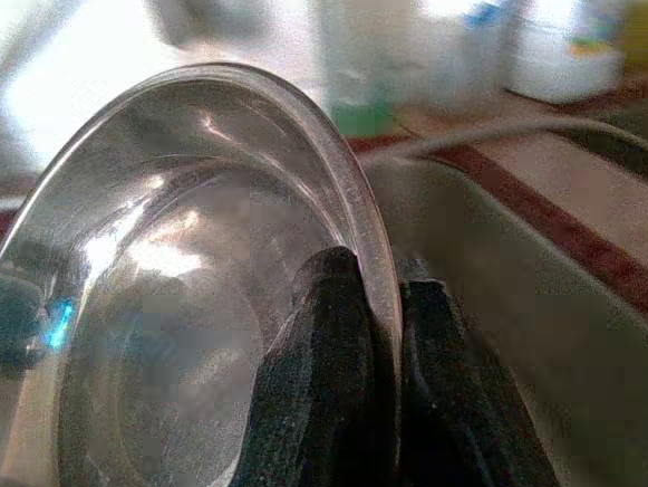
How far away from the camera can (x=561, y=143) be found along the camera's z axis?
34.5 cm

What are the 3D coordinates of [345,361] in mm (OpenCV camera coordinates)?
(3, 16, 61)

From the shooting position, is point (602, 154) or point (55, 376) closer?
point (55, 376)

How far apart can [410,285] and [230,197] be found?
0.284 feet

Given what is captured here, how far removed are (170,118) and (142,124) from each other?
0.44 inches

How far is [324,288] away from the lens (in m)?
0.073

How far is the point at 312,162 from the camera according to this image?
10.6 centimetres

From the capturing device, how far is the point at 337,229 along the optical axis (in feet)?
0.364

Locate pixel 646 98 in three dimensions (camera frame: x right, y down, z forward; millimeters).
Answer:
(285, -128, 393)

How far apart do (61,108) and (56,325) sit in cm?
27.1

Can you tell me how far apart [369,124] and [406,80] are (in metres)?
0.078

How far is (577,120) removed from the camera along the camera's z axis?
0.372m

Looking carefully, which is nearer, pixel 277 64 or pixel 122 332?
pixel 122 332

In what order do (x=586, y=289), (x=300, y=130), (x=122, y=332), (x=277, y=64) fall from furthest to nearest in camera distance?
(x=277, y=64) > (x=586, y=289) > (x=122, y=332) > (x=300, y=130)

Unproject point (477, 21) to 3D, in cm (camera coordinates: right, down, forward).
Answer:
(12.1, -17.4, 34.8)

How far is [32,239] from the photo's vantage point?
164 mm

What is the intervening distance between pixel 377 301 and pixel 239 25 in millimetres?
360

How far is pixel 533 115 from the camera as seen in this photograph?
1.264ft

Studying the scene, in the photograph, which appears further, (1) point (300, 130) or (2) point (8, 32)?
(2) point (8, 32)

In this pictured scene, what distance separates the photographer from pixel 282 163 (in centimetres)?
12.6

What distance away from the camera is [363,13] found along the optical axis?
1.092 ft

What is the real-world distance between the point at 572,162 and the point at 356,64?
17.7cm

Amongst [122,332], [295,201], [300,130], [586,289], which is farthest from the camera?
[586,289]
